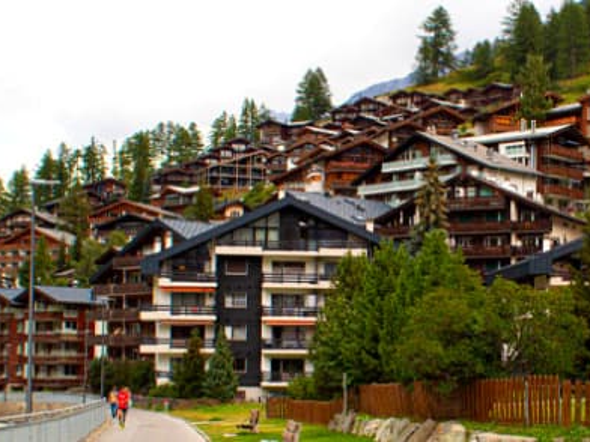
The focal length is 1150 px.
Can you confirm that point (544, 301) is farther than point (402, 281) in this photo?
No

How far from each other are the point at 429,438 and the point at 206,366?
1971 inches

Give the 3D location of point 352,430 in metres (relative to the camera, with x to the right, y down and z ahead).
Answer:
(1.99, 7.21, 39.62)

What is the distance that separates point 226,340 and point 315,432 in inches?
1390

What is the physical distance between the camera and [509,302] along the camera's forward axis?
105ft

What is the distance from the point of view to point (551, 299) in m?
32.1

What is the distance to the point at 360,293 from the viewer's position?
1885 inches

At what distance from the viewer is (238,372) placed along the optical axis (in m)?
79.6

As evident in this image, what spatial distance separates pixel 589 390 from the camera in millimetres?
26704

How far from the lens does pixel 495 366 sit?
3235 centimetres

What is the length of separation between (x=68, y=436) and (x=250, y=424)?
1349 centimetres

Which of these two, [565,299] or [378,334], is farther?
[378,334]

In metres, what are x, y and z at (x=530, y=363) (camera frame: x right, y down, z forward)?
(6.60, 4.00, 32.02)

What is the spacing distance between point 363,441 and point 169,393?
143ft

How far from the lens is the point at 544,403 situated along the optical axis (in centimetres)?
2817

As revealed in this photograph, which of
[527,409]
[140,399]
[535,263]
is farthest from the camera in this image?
[140,399]

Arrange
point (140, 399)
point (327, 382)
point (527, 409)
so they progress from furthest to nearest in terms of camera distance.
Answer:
point (140, 399), point (327, 382), point (527, 409)

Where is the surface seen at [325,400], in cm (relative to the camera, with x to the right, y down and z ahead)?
(139, 807, 5183)

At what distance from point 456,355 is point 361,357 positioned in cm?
1334

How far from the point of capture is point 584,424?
26574 millimetres

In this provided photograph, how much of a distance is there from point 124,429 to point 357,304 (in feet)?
33.6

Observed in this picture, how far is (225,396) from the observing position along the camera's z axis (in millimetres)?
75004

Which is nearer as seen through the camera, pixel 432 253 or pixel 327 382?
pixel 432 253
